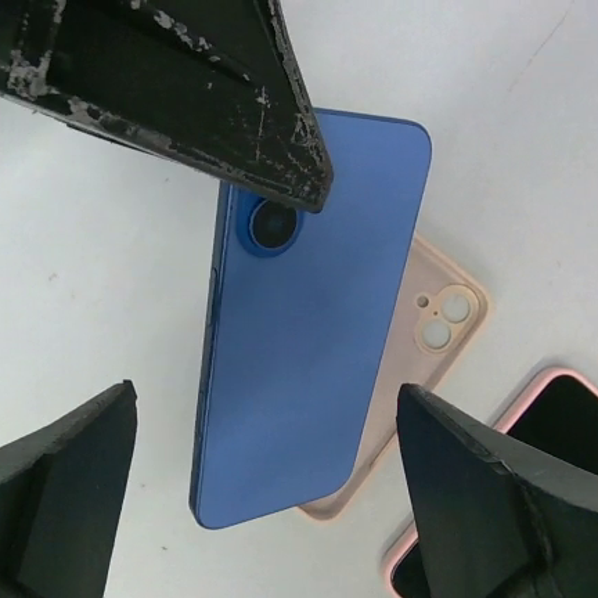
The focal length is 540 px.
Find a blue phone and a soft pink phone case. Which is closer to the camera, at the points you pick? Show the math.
Blue phone: pixel (306, 284), depth ≈ 16.8 cm
Soft pink phone case: pixel (523, 400), depth ≈ 27.7 cm
Comparison: 16.8 < 27.7
Closer: blue phone
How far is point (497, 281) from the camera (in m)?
0.289
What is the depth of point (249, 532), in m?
0.282
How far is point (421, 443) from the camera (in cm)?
12.6
